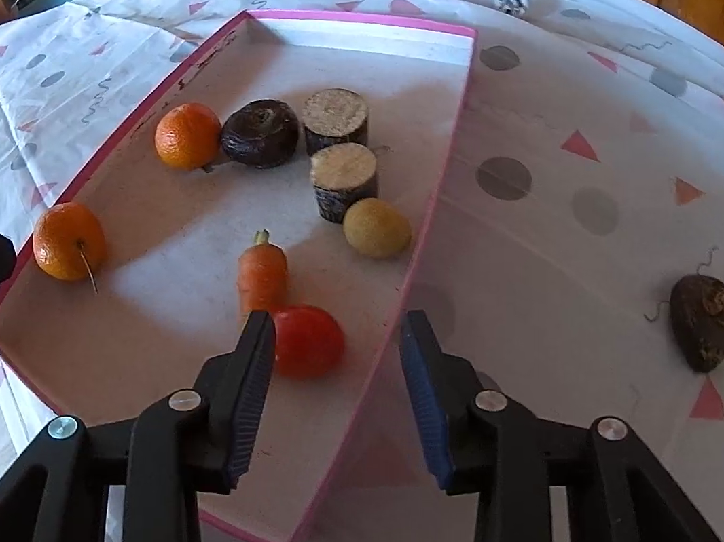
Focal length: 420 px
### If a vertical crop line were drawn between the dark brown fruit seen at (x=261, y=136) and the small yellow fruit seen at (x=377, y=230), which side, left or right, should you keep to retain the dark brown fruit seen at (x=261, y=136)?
left

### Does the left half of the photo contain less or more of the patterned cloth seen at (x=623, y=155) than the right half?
less

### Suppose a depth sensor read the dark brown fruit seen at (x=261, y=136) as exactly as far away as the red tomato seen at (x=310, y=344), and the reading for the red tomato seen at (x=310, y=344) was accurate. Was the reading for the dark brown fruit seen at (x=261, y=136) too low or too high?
too low

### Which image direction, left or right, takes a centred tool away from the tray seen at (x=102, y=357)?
right

